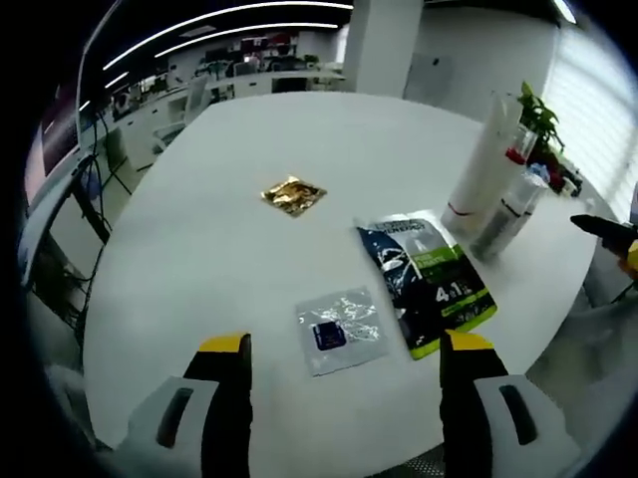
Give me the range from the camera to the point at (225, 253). approximately 7.7 in
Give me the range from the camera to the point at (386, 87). approximately 84.7 in
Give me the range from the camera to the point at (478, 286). approximately 7.6 in
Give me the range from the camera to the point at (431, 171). approximately 13.9 in
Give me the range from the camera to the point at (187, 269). approximately 7.0 in
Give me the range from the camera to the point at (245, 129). approximately 16.6 in
